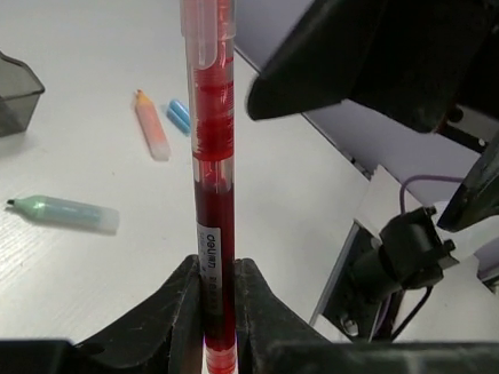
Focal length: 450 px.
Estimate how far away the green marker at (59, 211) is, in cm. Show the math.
True size ≈ 10.4 cm
Edge pixels: (7, 203), (117, 221)
Apparent size = √((117 - 7)² + (221 - 203)²) = 111 px
Distance from the camera = focal length × true size / apparent size = 450 × 10.4 / 111 = 42.2 cm
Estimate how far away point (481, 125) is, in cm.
17.4
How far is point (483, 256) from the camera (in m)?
0.84
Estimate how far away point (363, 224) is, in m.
0.71
